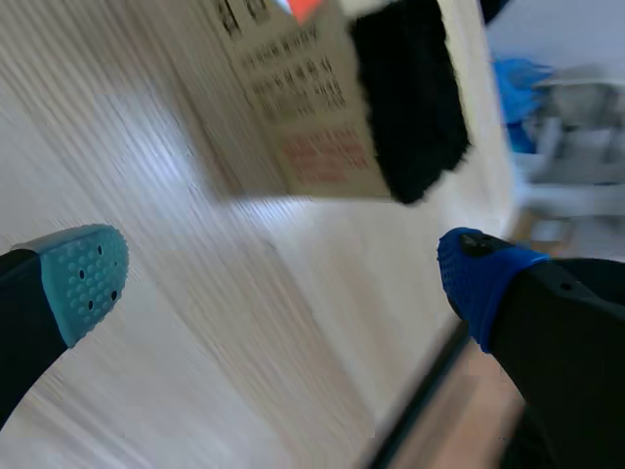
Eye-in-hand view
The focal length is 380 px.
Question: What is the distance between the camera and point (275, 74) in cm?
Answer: Depth: 22.2 cm.

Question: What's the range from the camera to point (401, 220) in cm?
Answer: It's about 38.3 cm away.

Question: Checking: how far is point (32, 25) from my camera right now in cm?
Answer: Looks like 18.4 cm.

